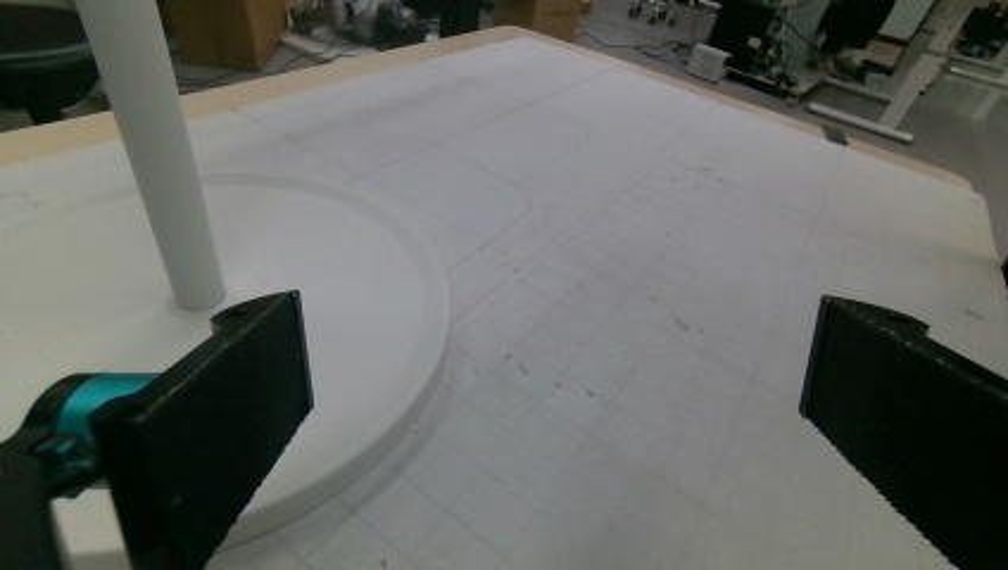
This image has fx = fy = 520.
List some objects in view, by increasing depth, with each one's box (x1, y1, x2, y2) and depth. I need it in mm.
white round base stand: [0, 176, 449, 568]; 209 mm
black office chair: [0, 2, 100, 124]; 857 mm
cardboard box: [169, 0, 288, 71]; 1996 mm
white power adapter: [687, 43, 730, 83]; 2753 mm

